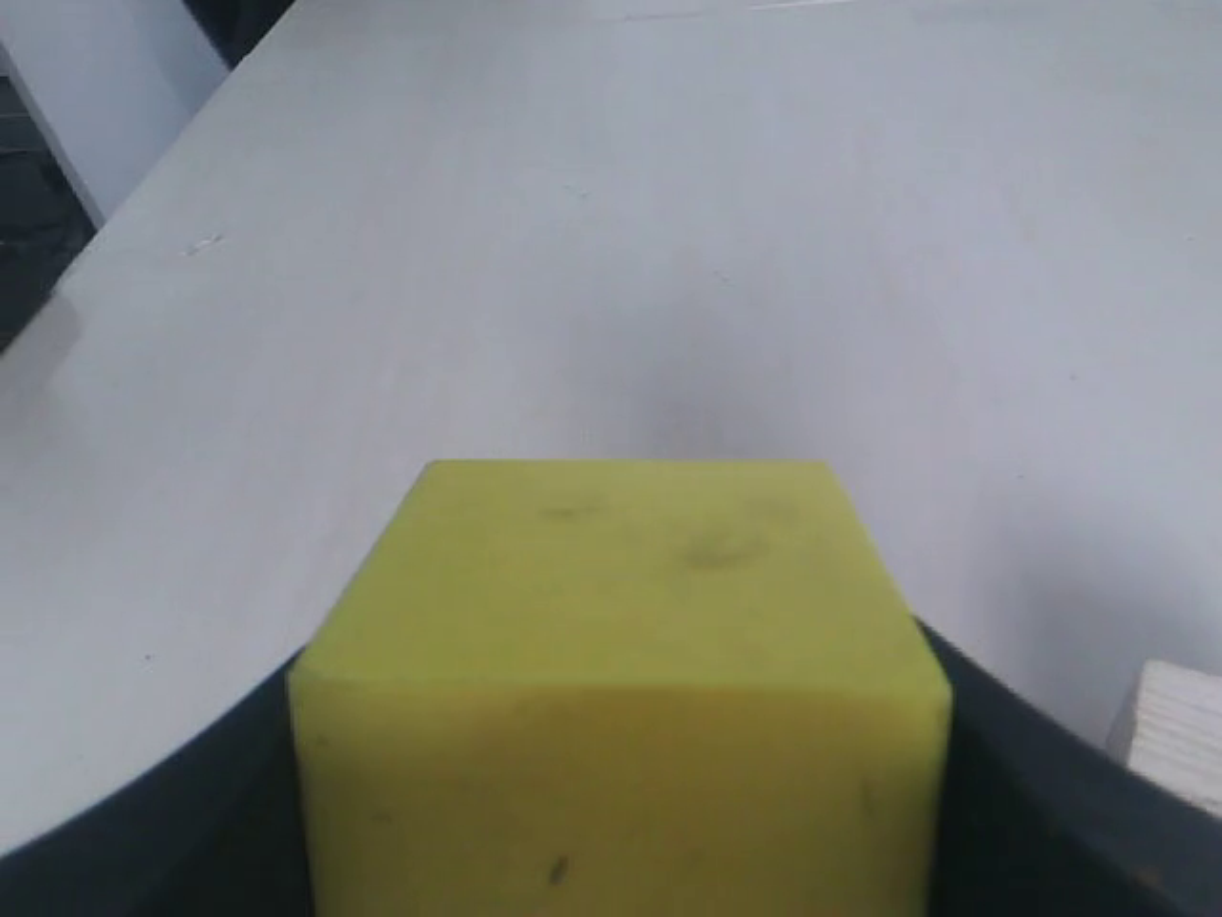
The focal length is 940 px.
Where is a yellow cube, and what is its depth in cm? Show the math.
Position in the image: (600, 688)
Edges: (291, 689), (948, 689)
Span in pixels = 948 - 291 = 657 px
True span: about 5.7 cm
Depth = focal length * true span / span in pixels = 940 * 5.7 / 657 = 8.2 cm
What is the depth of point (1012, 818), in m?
0.077
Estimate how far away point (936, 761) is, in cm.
8.9
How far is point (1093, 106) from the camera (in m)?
0.532
